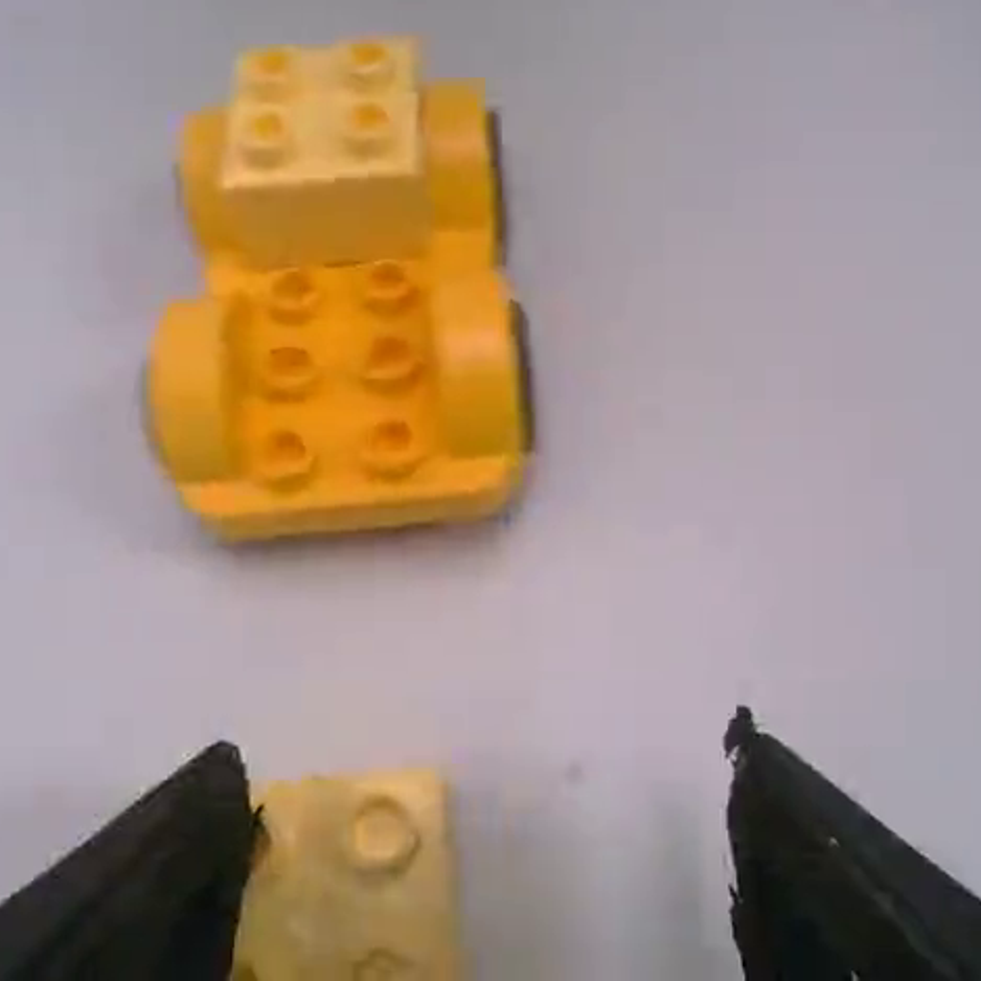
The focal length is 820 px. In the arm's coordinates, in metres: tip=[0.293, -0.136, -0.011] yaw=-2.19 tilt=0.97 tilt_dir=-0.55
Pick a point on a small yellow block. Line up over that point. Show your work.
Small yellow block: pixel (354, 867)
Spot straight below the gripper: (511, 816)
Error right in the picture: about -0.018 m
Error up in the picture: about -0.008 m
Picture right, in the arm's axes = (cos(yaw), sin(yaw)) = (cos(-2.19), sin(-2.19)) = (-0.580, -0.814)
Picture up, in the arm's axes = (-sin(yaw), cos(yaw)) = (0.814, -0.580)
Move = error right * picture right + error up * picture up = -0.018 * (-0.580, -0.814) + (-0.008) * (0.814, -0.580) = (0.004, 0.019) m
Goal = tip + move = (0.293, -0.136) + (0.004, 0.019) = (0.297, -0.117) m
Length of the move = sqrt(0.004^2 + 0.019^2) = 0.019 m
Lined up before moving (within 0.02 m)? 0.019 < 0.02, so yes
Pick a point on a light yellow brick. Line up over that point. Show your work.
Light yellow brick: pixel (325, 176)
Spot straight below the gripper: (511, 816)
Error right in the picture: about -0.024 m
Error up in the picture: about 0.090 m
Picture right, in the arm's axes = (cos(yaw), sin(yaw)) = (cos(-2.19), sin(-2.19)) = (-0.580, -0.814)
Picture up, in the arm's axes = (-sin(yaw), cos(yaw)) = (0.814, -0.580)
Move = error right * picture right + error up * picture up = -0.024 * (-0.580, -0.814) + 0.090 * (0.814, -0.580) = (0.087, -0.033) m
Goal = tip + move = (0.293, -0.136) + (0.087, -0.033) = (0.380, -0.169) m
Length of the move = sqrt(0.087^2 + (-0.033)^2) = 0.093 m
Lined up before moving (within 0.02 m)? 0.093 >= 0.02, so no
